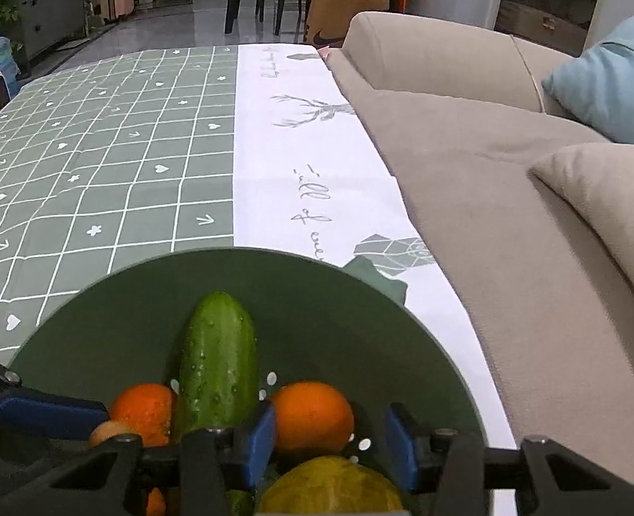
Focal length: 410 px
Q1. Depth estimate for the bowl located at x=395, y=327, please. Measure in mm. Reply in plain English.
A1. The camera is separated from the bowl located at x=395, y=327 by 174 mm.

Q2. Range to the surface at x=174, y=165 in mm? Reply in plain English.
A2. From the lens, the surface at x=174, y=165 is about 402 mm away.

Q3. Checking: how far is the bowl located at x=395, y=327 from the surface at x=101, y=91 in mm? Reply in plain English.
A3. Taking depth into account, the bowl located at x=395, y=327 and the surface at x=101, y=91 are 646 mm apart.

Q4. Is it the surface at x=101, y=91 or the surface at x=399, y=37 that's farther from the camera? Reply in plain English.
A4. Between the surface at x=101, y=91 and the surface at x=399, y=37, the one lying at greater depth is the surface at x=399, y=37.

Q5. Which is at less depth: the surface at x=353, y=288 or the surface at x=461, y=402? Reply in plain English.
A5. Of the surface at x=353, y=288 and the surface at x=461, y=402, nearest the camera position is the surface at x=461, y=402.

